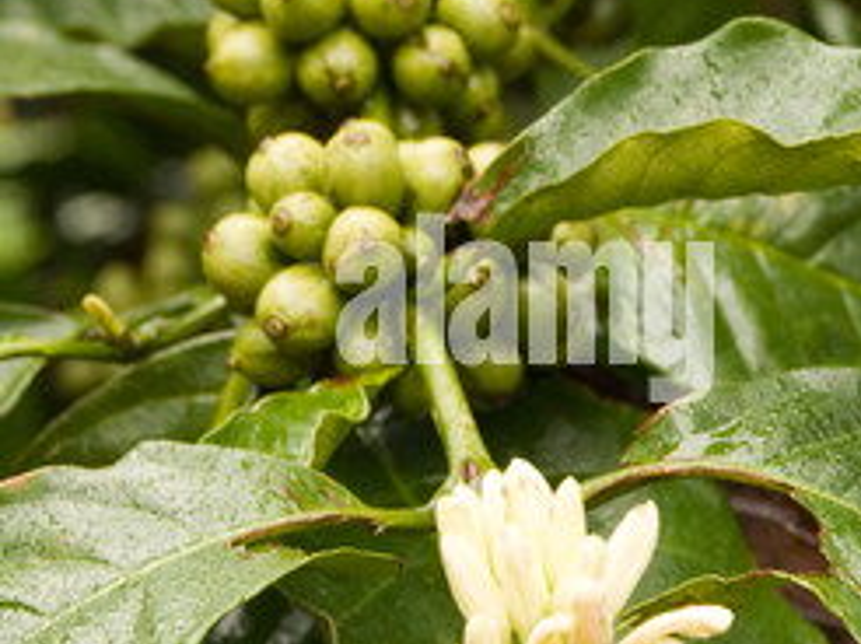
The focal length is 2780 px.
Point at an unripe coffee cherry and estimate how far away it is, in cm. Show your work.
Location: (239, 260)
Edges: (239, 313), (243, 215)
Size in pixels = √((243 - 239)² + (313 - 215)²) = 98 px
Real size ≈ 1.3 cm
Depth = focal length × real size / size in pixels = 2780 × 1.3 / 98 = 36.9 cm
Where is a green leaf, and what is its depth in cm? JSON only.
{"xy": [726, 131], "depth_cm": 32.5}
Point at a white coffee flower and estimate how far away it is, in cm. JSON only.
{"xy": [551, 589], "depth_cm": 30.0}
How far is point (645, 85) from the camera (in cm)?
33.8
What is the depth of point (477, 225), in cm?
34.6
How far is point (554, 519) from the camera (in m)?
0.300
